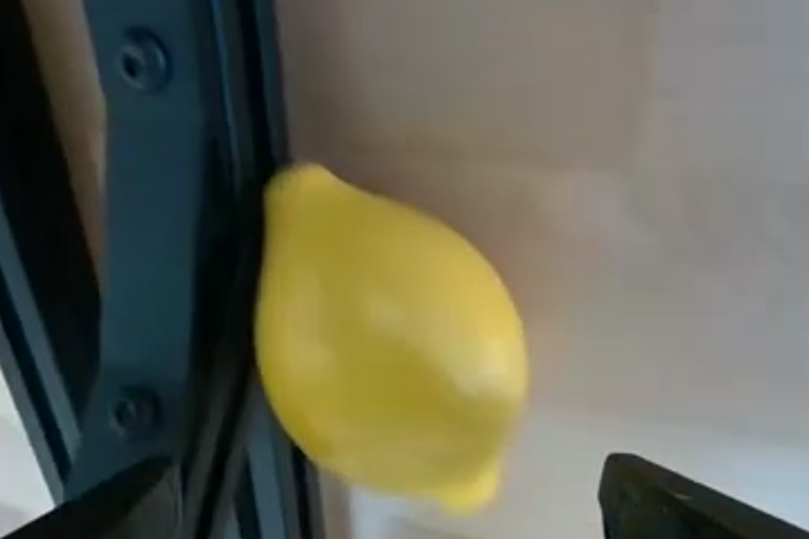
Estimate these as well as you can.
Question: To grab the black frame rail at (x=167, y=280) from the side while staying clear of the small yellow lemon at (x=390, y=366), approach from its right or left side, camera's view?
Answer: Left

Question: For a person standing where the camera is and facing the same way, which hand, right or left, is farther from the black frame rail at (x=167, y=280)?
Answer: Right

